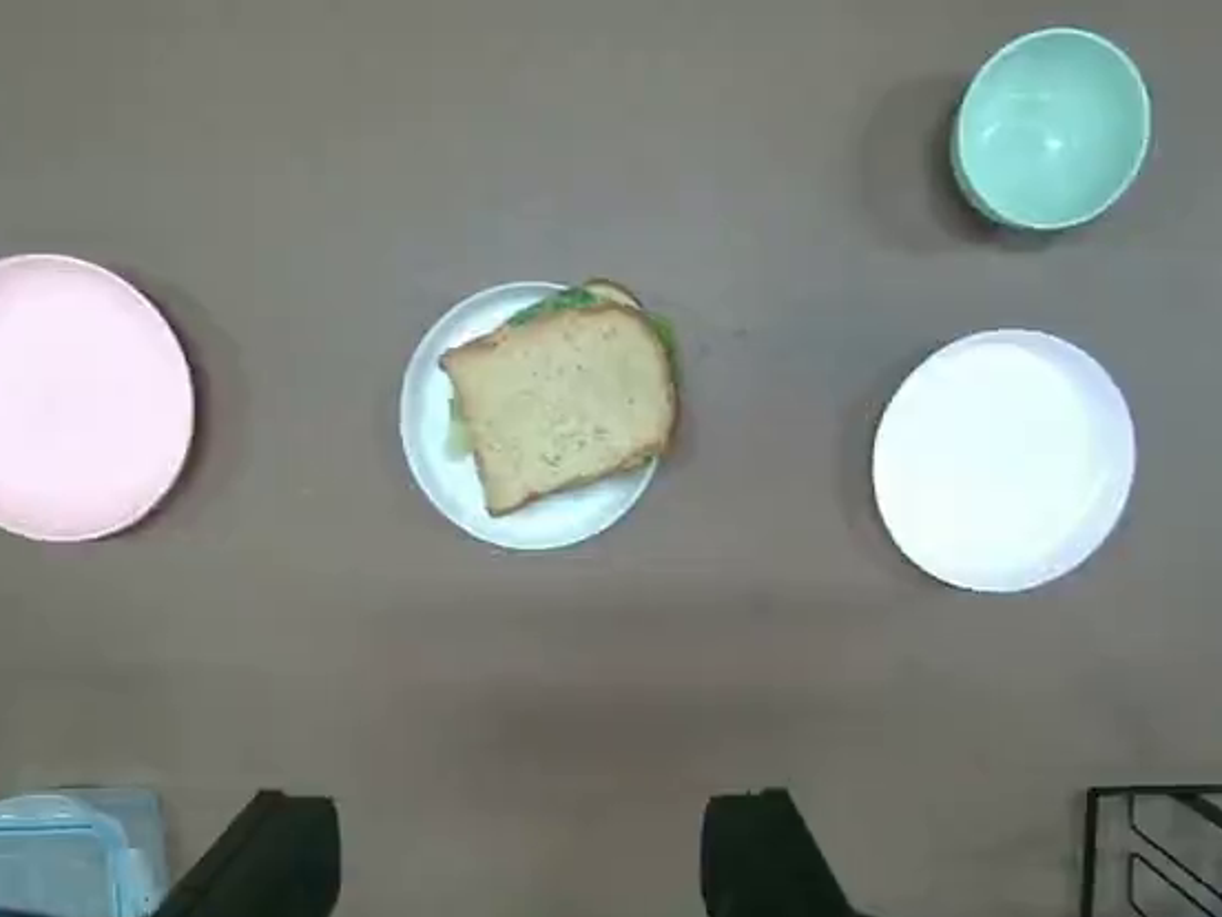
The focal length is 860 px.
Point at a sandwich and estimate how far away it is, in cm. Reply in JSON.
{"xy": [556, 406], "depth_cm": 54.1}
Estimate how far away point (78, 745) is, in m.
0.656
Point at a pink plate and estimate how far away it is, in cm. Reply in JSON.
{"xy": [52, 397], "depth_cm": 61.5}
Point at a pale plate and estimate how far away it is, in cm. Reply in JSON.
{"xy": [1006, 459], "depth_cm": 61.2}
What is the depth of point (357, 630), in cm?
64.0
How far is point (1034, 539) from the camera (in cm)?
61.9
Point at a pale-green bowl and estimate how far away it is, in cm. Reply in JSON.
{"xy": [1052, 127], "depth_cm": 57.2}
